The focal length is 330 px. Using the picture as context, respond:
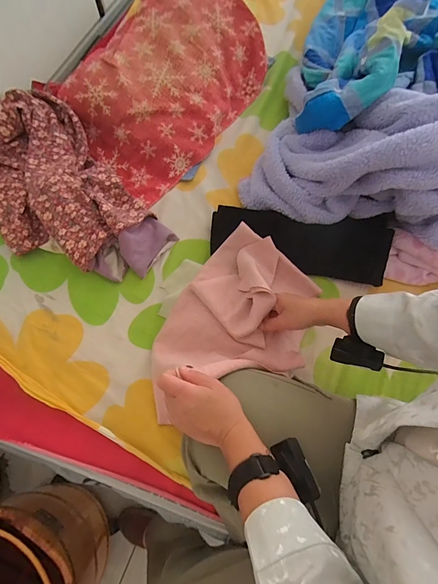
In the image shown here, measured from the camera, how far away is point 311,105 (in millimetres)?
619

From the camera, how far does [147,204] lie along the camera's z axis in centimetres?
70.2

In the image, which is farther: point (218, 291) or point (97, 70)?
point (97, 70)

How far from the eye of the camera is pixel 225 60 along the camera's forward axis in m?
0.79

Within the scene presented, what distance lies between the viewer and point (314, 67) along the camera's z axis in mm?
768

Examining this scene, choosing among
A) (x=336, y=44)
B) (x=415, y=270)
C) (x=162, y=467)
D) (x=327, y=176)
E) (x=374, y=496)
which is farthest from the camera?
(x=336, y=44)

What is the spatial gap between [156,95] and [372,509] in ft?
2.60

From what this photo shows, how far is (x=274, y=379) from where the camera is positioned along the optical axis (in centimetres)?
48.6

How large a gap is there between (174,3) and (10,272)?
2.411ft

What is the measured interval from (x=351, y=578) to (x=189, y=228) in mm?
606

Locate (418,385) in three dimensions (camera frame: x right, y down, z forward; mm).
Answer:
(368, 175, 621)

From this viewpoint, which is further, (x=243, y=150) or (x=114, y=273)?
(x=243, y=150)

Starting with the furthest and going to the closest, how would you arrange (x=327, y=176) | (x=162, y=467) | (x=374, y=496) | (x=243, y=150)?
1. (x=243, y=150)
2. (x=327, y=176)
3. (x=162, y=467)
4. (x=374, y=496)

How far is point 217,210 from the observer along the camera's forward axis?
0.70 meters

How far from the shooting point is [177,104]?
2.377ft

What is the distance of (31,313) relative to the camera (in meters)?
0.59

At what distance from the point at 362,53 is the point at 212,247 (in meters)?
0.47

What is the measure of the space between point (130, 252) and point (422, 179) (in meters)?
0.52

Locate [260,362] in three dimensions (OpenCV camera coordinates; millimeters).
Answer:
(67, 116, 538)

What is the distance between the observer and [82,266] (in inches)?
23.64

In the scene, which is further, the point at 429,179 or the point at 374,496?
the point at 429,179

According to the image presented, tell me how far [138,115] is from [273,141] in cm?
29.0

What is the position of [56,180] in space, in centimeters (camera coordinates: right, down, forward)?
(-30.2, -20.5, 59.7)
